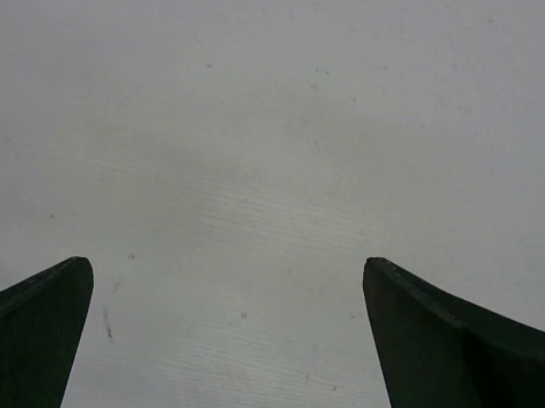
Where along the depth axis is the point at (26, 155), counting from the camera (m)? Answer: Roughly 0.304 metres from the viewpoint.
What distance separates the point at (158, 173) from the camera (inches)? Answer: About 12.9 inches from the camera.
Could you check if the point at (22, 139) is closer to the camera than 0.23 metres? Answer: no
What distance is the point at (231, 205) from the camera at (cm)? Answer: The point at (231, 205) sits about 33.9 centimetres away.
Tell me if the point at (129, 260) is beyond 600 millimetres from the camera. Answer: no
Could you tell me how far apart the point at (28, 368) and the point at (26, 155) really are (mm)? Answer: I'd say 242 millimetres.
